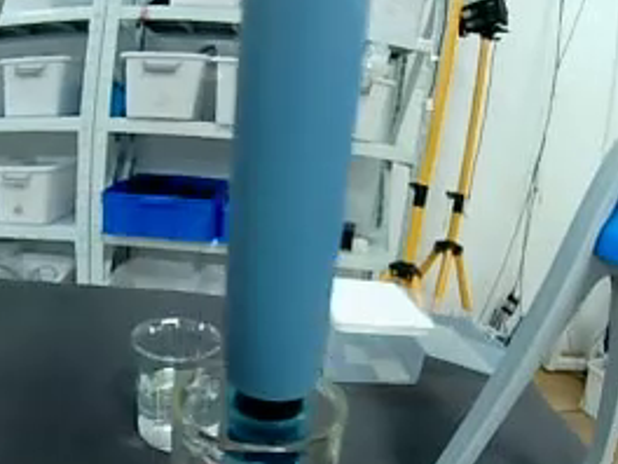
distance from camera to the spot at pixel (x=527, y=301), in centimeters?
256.4 cm.
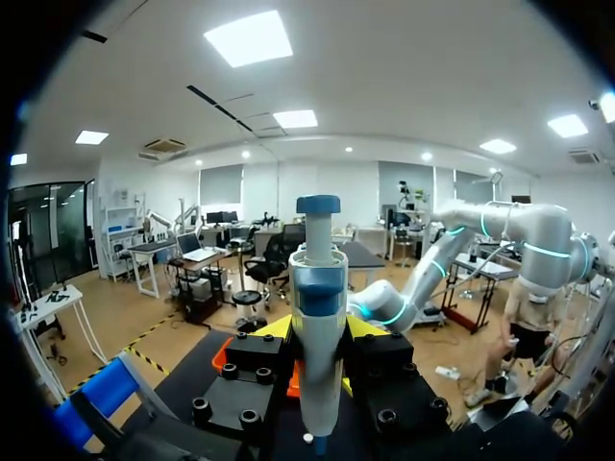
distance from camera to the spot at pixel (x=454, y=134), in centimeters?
256.0 cm.
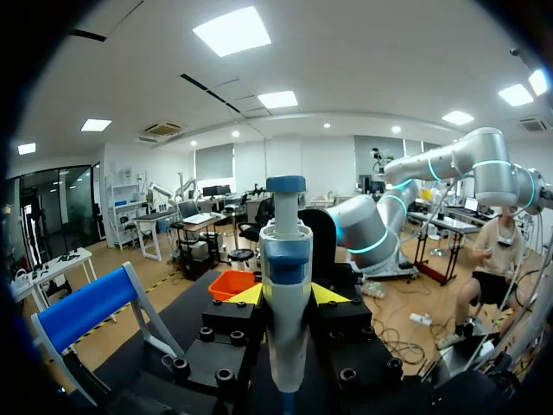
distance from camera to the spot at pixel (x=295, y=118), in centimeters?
355.2 cm.
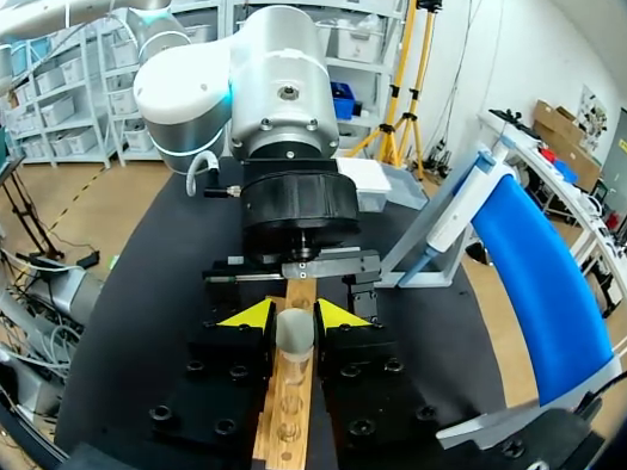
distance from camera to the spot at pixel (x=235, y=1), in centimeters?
101.9 cm.
